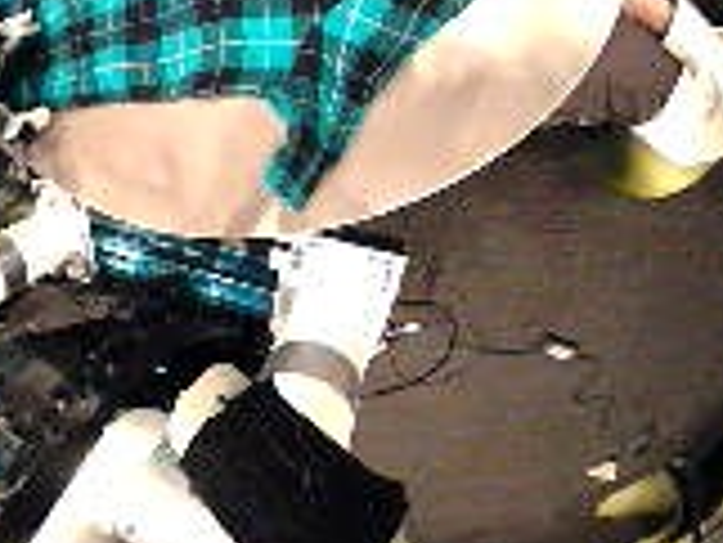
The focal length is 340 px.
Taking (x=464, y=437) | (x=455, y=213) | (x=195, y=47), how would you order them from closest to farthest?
(x=195, y=47) < (x=455, y=213) < (x=464, y=437)

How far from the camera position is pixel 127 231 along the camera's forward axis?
42.0 centimetres

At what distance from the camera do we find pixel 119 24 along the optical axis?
0.213 meters

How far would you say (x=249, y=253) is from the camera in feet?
1.385

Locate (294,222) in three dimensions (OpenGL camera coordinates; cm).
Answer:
(-6.2, 4.7, -32.0)

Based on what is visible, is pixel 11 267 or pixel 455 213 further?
pixel 455 213

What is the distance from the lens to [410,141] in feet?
0.908

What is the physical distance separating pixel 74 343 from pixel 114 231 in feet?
0.624

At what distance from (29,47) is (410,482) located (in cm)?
225.4

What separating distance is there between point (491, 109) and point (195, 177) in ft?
0.905

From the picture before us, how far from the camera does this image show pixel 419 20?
0.707ft

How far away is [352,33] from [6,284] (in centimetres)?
52.7

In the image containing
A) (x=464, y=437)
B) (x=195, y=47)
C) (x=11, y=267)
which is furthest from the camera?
(x=464, y=437)

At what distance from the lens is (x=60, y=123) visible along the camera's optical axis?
0.272 meters

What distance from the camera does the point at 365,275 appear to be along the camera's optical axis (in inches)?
15.52

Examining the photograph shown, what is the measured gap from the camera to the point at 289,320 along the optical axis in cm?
35.4

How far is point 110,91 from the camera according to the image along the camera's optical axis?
243 mm

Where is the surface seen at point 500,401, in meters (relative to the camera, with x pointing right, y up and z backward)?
(0.605, -0.523, -1.423)

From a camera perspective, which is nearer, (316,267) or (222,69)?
(222,69)

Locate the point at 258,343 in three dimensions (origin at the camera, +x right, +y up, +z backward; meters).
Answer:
(-0.144, -0.108, -0.479)

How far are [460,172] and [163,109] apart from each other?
279 millimetres

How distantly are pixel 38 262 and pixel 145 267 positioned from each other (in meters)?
0.174

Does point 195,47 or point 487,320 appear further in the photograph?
point 487,320
